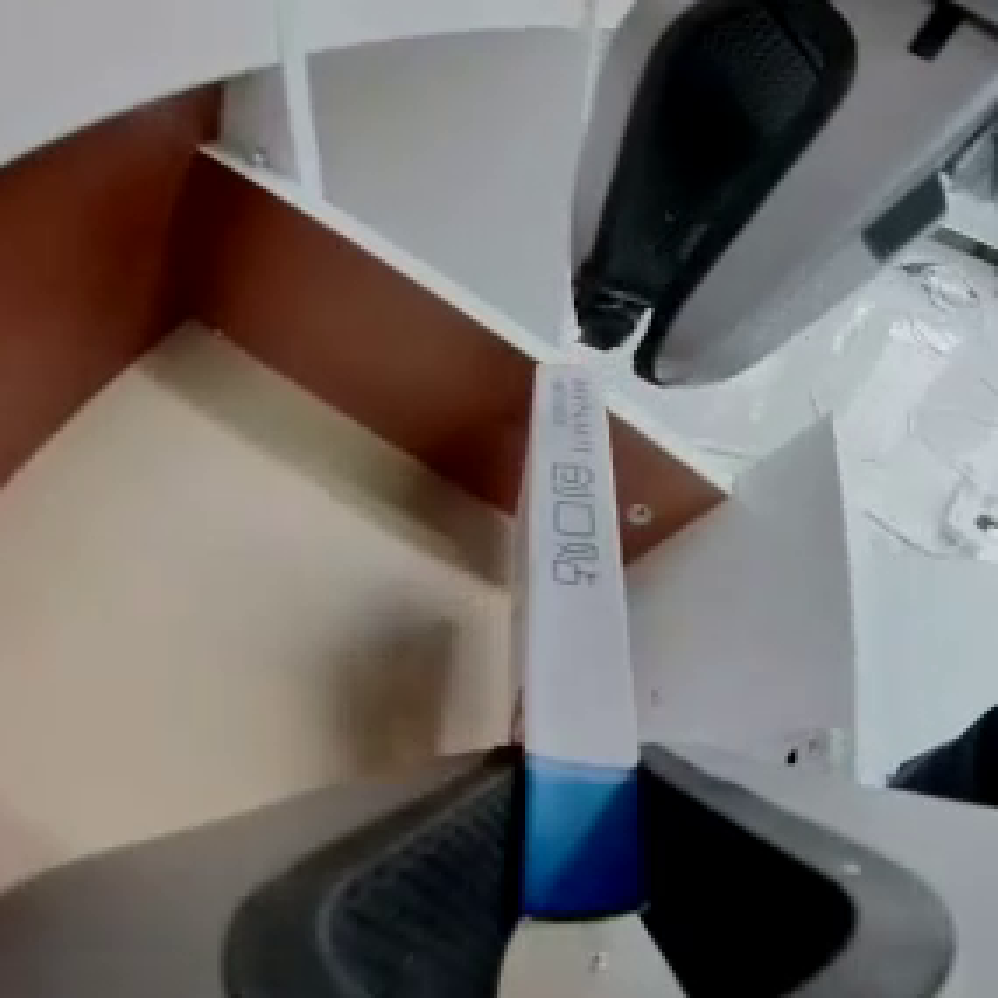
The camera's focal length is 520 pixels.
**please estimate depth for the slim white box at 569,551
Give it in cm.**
around 12.1 centimeters

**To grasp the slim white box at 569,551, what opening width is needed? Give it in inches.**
around 0.9 inches

